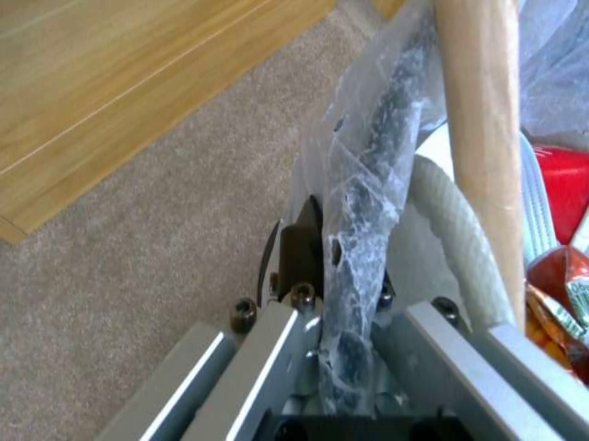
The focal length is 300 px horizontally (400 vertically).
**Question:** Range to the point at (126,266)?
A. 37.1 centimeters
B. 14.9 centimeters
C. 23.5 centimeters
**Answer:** A

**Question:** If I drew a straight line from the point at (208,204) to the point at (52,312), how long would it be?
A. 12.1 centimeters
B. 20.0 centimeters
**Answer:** B

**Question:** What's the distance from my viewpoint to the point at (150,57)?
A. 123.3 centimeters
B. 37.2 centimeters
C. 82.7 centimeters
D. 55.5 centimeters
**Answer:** B

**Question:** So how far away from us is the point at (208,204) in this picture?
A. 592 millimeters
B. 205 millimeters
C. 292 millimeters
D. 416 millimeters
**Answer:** D

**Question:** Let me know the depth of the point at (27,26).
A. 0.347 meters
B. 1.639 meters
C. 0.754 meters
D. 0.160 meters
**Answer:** A

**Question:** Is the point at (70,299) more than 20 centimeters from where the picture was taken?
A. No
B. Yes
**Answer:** B

